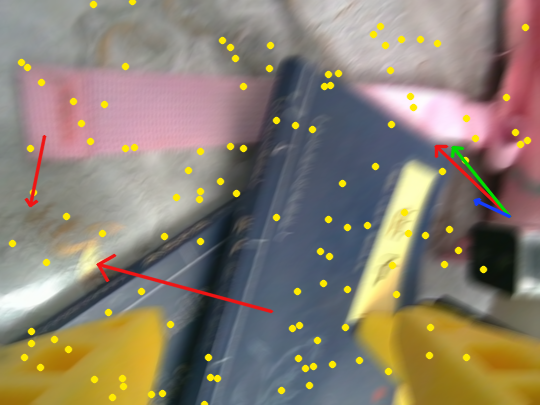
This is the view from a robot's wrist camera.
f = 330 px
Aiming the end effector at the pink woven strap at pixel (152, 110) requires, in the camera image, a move up.
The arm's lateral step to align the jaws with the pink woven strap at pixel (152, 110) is 4.3cm left.
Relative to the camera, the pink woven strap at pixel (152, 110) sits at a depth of 11.0cm.
